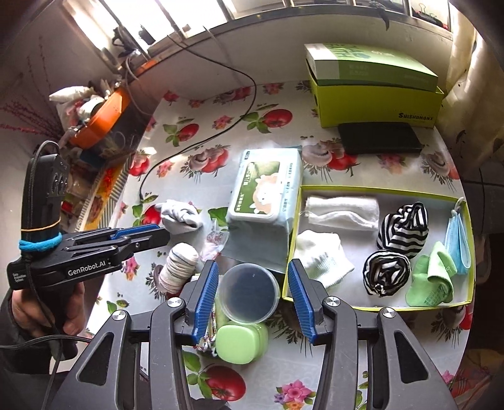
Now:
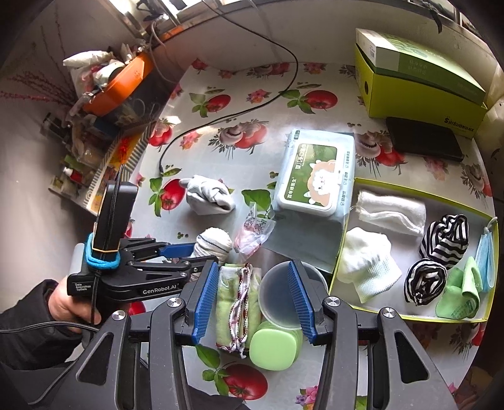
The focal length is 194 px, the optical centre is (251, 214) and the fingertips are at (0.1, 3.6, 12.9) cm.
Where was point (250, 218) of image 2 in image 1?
[211, 232]
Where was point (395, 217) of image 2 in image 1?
[344, 216]
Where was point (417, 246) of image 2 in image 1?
[374, 240]
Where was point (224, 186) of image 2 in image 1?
[192, 207]
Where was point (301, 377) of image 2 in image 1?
[275, 375]
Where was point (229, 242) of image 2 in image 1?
[194, 254]
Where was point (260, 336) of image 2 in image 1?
[223, 332]
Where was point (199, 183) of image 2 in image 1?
[170, 206]
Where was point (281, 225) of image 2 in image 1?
[235, 235]
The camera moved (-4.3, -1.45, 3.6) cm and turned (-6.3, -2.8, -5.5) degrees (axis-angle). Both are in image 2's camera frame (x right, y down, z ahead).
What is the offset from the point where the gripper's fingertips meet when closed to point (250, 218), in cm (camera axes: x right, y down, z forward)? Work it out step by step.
In image 1: (211, 232)
Lens distortion: small
Corrected for the turn = (211, 232) rotated by (6.3, 2.8, 5.5) degrees = (220, 207)
Parallax in x = 220 − 250 = -30 px
Pixels from centre = 220 − 251 = -31 px
Depth = (focal length × move right − pixels from centre × move ahead) ÷ parallax = (194 × (-4.3) − (-31) × 3.6) ÷ (-30) = (-834.2 − (-111.6)) ÷ (-30) = -722.6 ÷ (-30) = 24.1 cm
Right of the camera = (x − centre x) × depth ÷ focal length = (250 − 251) × 24.1 ÷ 194 = -0.1 cm
Down from the camera = (y − centre y) × depth ÷ focal length = (218 − 214) × 24.1 ÷ 194 = 0.5 cm
Offset = (right, down, depth) − fingertips = (-0.1, 0.5, 24.1) − (0.1, 3.6, 12.9) = (-0.2, -3.1, 11.2) cm
Is that point where the fingertips would close? no
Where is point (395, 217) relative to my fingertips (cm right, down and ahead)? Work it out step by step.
In image 1: (344, 216)
Lens distortion: too large to triangulate
Depth ≈ 18.8 cm
Right of the camera ≈ 17.4 cm
Down from the camera ≈ 0.4 cm
Offset = (right, down, depth) − fingertips = (17.4, 0.4, 18.8) − (0.1, 3.6, 12.9) = (17.3, -3.2, 5.9) cm
Is that point where the fingertips would close? no
